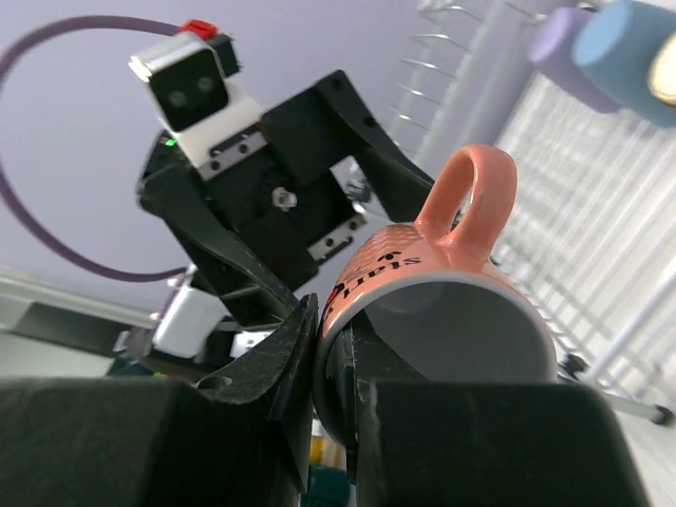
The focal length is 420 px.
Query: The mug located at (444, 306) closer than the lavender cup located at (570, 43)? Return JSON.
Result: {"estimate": true}
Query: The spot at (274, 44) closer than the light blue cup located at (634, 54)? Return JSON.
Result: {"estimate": false}
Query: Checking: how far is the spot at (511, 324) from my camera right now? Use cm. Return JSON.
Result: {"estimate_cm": 13.5}
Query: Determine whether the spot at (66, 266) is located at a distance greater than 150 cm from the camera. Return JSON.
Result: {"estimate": false}
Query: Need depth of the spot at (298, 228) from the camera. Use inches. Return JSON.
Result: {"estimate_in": 10.7}
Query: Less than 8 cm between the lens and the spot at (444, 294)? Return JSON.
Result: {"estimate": false}
